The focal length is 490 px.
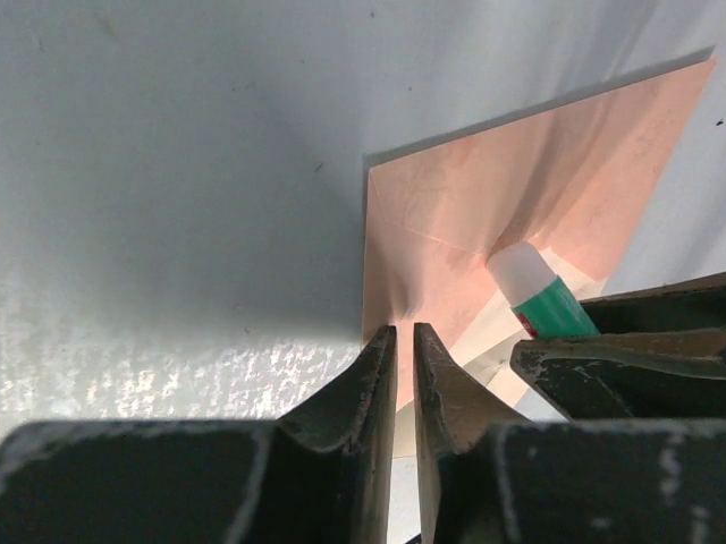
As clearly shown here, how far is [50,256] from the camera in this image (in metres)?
0.079

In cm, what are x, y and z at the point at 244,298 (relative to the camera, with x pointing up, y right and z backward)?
(-0.6, -2.5, -10.8)

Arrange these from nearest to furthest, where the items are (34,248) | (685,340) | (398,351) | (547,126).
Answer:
(34,248) → (685,340) → (547,126) → (398,351)

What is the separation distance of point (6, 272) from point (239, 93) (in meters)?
0.044

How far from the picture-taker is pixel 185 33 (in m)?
0.071

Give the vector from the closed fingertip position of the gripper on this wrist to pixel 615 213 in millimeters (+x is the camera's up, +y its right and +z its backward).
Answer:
(45, 98, -55)

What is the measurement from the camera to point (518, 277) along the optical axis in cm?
15.4

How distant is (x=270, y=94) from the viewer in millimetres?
84

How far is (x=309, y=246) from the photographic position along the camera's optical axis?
0.360 ft

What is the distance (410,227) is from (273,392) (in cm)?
5.7

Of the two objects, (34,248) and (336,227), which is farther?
(336,227)

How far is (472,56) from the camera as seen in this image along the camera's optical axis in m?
0.105

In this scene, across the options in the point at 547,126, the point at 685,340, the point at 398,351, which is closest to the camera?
the point at 685,340

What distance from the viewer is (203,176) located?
8.6 cm

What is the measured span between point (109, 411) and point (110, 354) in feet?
0.052

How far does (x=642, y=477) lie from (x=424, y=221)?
0.102 metres

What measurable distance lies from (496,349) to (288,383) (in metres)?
0.111

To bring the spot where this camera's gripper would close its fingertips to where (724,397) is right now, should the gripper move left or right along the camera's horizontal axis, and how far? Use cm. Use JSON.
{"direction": "right", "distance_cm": 6.6}

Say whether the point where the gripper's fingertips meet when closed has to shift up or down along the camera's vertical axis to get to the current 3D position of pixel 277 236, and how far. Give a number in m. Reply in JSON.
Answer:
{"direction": "up", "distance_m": 0.027}

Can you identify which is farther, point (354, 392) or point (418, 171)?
point (418, 171)

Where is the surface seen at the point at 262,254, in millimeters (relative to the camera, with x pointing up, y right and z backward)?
(4, -21, -103)

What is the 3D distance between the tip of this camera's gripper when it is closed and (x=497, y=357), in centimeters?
8.8

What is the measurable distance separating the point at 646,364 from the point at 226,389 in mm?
102

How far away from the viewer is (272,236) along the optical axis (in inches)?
4.03

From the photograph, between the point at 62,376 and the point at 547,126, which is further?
the point at 547,126

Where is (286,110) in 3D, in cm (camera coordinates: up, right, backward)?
(2.8, -1.3, -8.7)

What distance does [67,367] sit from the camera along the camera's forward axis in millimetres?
92
